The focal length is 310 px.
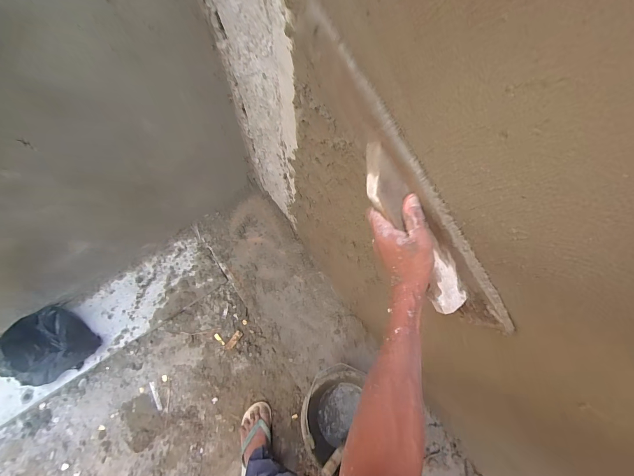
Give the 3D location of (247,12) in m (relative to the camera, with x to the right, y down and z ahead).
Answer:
(-0.134, -0.434, 0.583)

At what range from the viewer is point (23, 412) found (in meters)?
1.178

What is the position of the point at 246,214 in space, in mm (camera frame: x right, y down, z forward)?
(-338, -112, 1466)

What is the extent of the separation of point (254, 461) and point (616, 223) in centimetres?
117.6

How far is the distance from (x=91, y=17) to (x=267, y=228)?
923 millimetres

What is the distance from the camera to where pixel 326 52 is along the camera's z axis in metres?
0.416

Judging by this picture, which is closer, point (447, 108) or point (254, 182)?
point (447, 108)

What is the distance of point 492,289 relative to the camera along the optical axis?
426 millimetres

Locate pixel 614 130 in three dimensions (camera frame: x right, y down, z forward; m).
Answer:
(0.205, -0.074, 0.215)

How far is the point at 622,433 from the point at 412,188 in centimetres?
39.5

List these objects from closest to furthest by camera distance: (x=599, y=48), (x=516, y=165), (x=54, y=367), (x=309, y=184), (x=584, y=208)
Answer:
(x=599, y=48), (x=584, y=208), (x=516, y=165), (x=309, y=184), (x=54, y=367)

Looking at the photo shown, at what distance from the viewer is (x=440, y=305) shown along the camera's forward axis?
0.466 metres

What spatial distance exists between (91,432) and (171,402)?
323mm

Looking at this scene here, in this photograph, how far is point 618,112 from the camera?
0.678 feet

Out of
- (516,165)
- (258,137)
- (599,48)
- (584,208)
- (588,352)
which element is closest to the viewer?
(599,48)

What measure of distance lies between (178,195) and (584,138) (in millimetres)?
1510

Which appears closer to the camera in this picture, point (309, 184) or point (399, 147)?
point (399, 147)

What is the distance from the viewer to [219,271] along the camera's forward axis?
1402 mm

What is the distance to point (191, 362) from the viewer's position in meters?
1.283

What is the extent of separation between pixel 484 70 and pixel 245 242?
1255mm

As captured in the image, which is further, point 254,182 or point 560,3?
point 254,182

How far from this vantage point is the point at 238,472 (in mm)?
1119

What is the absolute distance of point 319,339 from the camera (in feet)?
4.146
